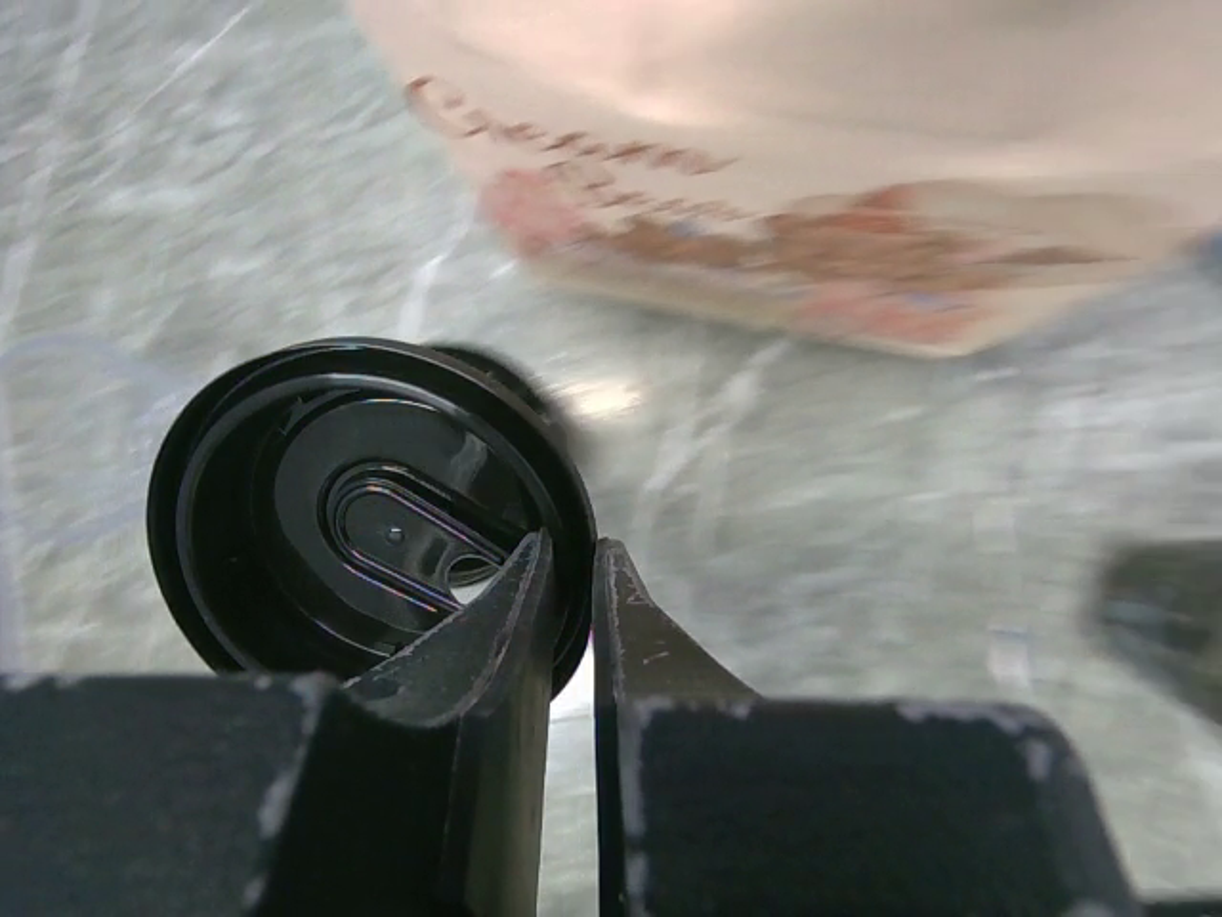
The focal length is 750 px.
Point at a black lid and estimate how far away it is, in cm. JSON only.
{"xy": [337, 482], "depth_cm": 15.3}
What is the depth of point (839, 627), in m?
0.362
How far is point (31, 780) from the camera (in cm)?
3.1
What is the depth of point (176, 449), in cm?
14.2
